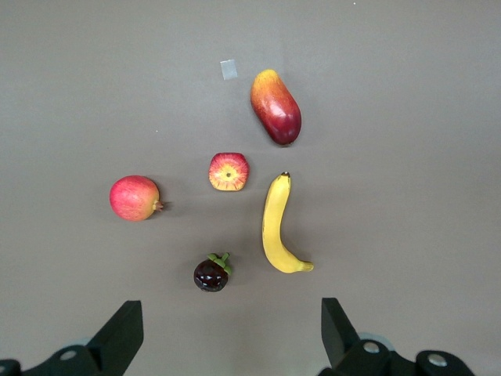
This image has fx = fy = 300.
Query: How far off is the oblong red-yellow fruit located at (275, 107) from whoever took this picture in cm?
Result: Its depth is about 46.8 cm.
Query: I'd like to know the width of the oblong red-yellow fruit located at (275, 107). [cm]
Result: I'd put it at 6.2 cm.
Query: How much distance separates the camera from the banana located at (279, 256) in cm?
Result: Looks like 53.7 cm.
Query: Actual length of the oblong red-yellow fruit located at (275, 107), please. [cm]
Result: 11.7 cm.
